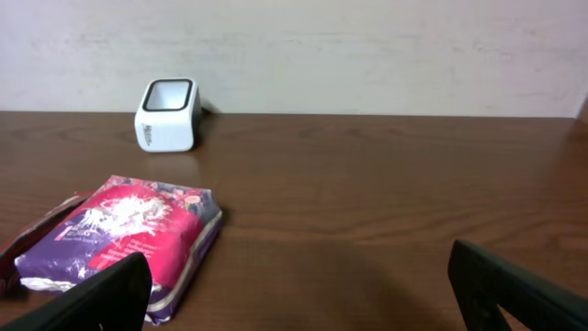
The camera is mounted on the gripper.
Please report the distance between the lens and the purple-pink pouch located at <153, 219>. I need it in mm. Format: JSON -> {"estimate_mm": 261}
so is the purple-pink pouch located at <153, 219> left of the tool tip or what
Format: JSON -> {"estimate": true}
